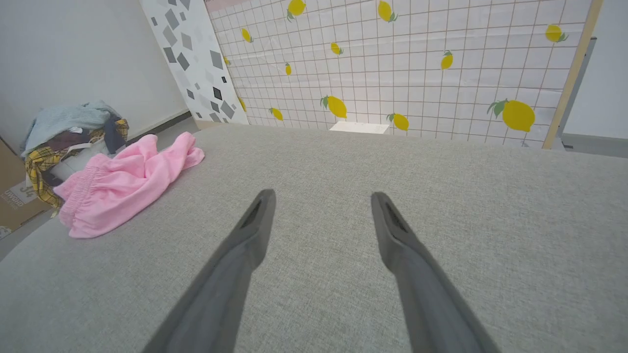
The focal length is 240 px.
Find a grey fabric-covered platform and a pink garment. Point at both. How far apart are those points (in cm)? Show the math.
Grey fabric-covered platform: pixel (515, 211), depth ~ 21.3 cm
Pink garment: pixel (108, 191), depth ~ 31.6 cm
Difference across the image ~ 45.6 cm
Depth difference = 31.6 - 21.3 = 10.3 cm
Straight-line distance = sqrt(difference across the image**2 + depth difference**2) = sqrt(45.6**2 + 10.3**2) = 46.7 cm
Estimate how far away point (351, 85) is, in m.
0.882
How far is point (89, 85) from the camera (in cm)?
146.2
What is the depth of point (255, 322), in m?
0.179
